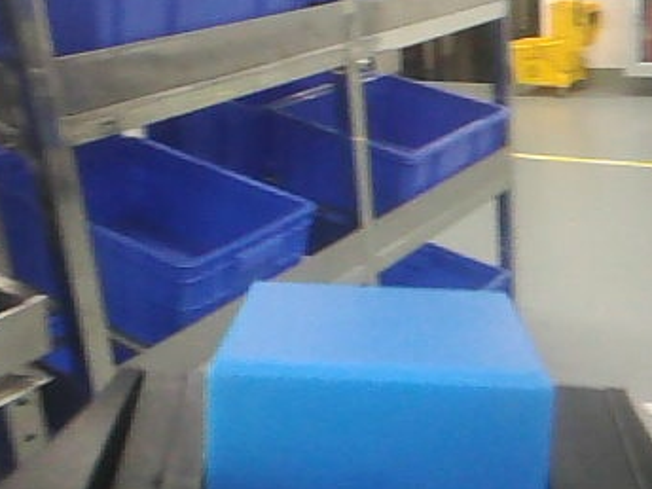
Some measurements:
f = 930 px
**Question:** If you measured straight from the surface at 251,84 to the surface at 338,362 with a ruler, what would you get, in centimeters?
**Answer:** 133.3 centimeters or so.

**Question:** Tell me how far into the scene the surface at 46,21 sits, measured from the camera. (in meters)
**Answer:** It's about 1.088 meters away.

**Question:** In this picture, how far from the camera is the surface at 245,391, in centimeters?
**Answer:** I'd say 8.9 centimeters.

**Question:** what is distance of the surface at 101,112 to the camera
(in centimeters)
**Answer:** I'd say 118.2 centimeters.

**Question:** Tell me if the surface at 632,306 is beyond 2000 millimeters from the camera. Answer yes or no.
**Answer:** yes

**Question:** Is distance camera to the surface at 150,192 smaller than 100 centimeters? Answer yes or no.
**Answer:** no

